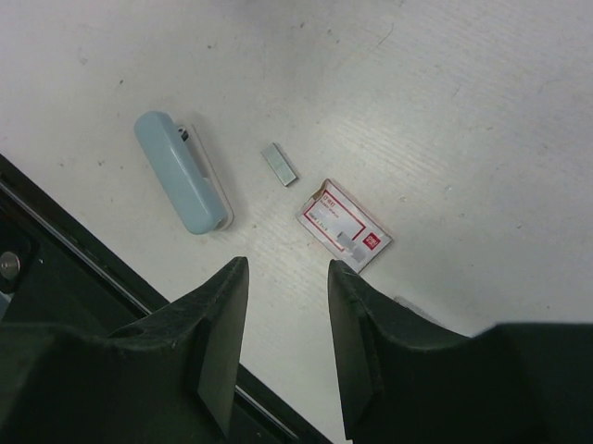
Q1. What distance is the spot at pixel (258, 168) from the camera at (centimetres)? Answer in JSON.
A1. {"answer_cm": 31}

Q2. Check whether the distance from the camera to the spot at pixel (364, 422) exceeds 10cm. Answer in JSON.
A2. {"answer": false}

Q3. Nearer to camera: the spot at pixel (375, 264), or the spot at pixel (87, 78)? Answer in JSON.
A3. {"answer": "spot at pixel (375, 264)"}

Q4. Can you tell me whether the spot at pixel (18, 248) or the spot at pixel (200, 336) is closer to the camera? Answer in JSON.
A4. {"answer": "spot at pixel (200, 336)"}

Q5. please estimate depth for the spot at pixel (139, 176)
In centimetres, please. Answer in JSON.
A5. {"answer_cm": 34}

